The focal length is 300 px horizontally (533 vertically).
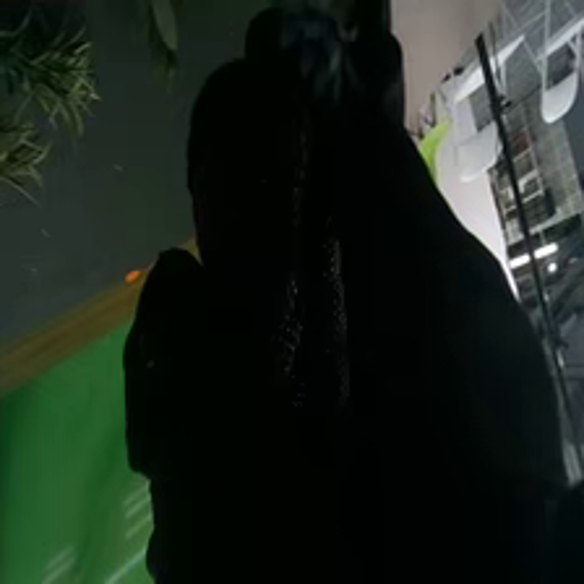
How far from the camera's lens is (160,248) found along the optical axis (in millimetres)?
288

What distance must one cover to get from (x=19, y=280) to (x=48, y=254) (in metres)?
0.024

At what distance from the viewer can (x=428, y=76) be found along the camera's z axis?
34.6 cm

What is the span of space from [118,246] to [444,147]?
116.61 inches

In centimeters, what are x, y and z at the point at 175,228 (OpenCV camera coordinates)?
(-11.0, -3.2, 27.1)

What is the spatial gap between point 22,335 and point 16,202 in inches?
5.98

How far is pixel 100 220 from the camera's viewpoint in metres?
0.201

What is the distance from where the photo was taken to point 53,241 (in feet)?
0.622

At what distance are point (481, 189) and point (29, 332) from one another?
323.0cm

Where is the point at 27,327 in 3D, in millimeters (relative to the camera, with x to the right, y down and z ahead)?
(-231, 18, 252)

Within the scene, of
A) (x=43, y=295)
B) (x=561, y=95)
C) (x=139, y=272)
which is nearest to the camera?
(x=43, y=295)

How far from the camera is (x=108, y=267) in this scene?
0.254 m

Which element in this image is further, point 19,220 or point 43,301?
point 43,301

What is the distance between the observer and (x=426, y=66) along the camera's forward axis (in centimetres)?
32.3

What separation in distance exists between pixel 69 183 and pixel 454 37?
0.352m

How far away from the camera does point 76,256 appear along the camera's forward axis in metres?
0.218

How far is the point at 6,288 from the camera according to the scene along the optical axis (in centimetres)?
19.7

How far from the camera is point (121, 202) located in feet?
0.653

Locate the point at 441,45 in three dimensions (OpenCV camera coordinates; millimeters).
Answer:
(154, -144, 306)

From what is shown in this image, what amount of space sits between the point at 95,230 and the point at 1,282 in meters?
0.057

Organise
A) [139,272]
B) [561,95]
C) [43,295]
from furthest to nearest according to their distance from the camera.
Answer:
[561,95] > [139,272] > [43,295]

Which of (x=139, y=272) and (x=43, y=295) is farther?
(x=139, y=272)

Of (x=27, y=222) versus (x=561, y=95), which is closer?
(x=27, y=222)
